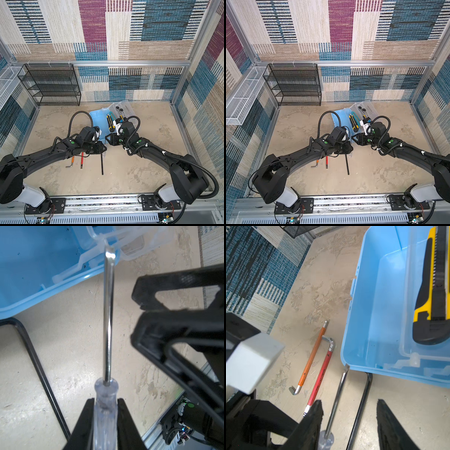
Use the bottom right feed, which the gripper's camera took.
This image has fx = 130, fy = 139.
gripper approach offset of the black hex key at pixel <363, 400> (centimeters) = 9.0
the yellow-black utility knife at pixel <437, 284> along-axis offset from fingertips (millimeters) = 77
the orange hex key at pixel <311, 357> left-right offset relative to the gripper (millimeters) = left 98
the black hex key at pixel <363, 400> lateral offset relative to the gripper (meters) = right 0.026
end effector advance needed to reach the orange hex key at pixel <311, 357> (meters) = 0.219
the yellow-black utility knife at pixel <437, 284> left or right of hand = right
